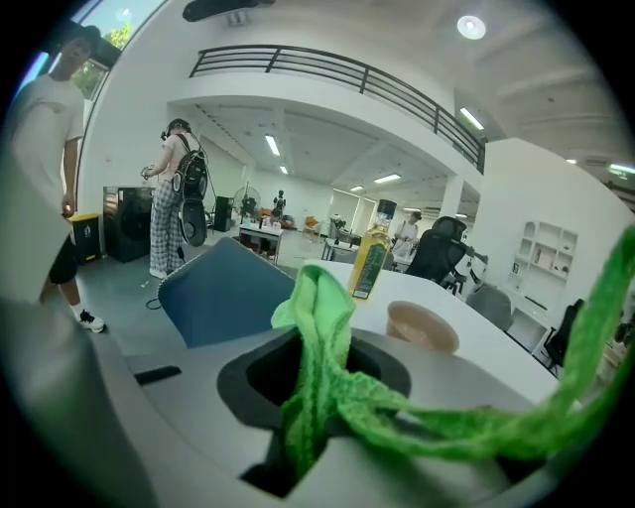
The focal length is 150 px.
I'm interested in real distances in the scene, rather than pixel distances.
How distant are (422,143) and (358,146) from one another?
1367 mm

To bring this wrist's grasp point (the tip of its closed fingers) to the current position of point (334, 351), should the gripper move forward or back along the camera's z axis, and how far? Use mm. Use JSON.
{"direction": "back", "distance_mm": 33}

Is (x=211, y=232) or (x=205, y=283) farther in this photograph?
(x=211, y=232)

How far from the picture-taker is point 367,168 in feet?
12.407

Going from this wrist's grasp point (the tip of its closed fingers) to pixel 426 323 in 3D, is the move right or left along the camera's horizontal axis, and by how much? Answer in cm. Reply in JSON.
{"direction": "right", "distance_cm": 19.2}

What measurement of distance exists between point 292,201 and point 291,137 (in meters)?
2.706

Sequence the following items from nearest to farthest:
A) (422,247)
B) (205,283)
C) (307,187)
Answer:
(205,283)
(422,247)
(307,187)

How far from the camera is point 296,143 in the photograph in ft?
10.770

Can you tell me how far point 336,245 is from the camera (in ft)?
7.247

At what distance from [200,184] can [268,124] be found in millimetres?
2518

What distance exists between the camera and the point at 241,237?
202.9 cm

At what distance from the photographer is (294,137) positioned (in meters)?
2.991

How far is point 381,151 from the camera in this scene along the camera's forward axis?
2.620 m

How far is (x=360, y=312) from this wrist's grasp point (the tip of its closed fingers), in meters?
0.183

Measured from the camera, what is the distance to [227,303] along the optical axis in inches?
7.45

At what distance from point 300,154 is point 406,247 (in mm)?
3800

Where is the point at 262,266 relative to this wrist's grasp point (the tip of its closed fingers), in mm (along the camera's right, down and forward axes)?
(-61, -34, 80)

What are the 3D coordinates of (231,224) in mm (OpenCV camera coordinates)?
(-2810, -916, 4642)

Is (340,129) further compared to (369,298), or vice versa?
(340,129)

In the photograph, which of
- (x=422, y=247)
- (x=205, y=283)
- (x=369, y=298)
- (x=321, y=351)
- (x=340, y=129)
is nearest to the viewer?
(x=321, y=351)

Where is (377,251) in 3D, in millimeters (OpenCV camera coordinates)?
(111, 0, 253)

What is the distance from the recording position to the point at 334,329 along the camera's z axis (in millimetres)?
76

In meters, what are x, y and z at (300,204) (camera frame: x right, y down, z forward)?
(-0.568, -1.818, 5.625)

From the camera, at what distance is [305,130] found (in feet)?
8.524

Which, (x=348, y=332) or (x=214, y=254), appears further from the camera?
(x=214, y=254)

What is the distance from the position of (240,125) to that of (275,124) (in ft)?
3.095

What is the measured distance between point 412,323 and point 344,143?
358.9 centimetres
